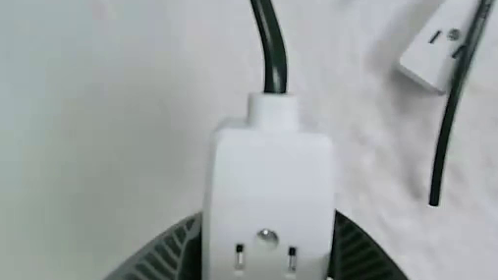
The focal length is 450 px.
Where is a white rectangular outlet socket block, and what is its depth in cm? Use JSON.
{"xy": [270, 187], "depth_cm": 10.9}
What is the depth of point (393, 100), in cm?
20.9
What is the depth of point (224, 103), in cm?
23.2
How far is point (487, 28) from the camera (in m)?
0.19
